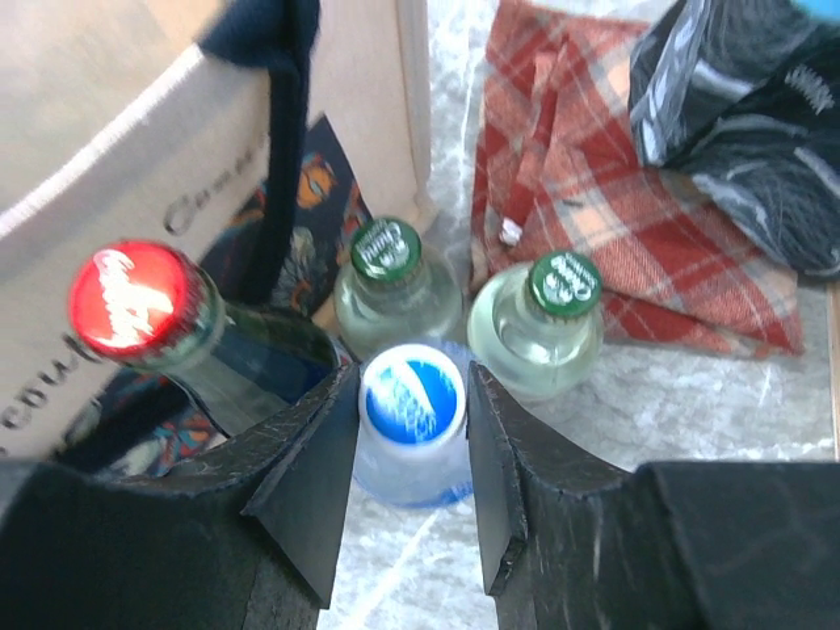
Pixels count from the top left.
Q1. Scanning the image column by column from right to left, which do you reach first, the red-capped cola bottle at pixel (147, 309) or the blue-capped bottle at pixel (412, 453)?
A1. the blue-capped bottle

Q2. Someone named the side of the red-capped cola bottle at pixel (147, 309) that the blue cap at pixel (412, 397) is on and got it wrong. Which side did they name, right or left?
A2. left

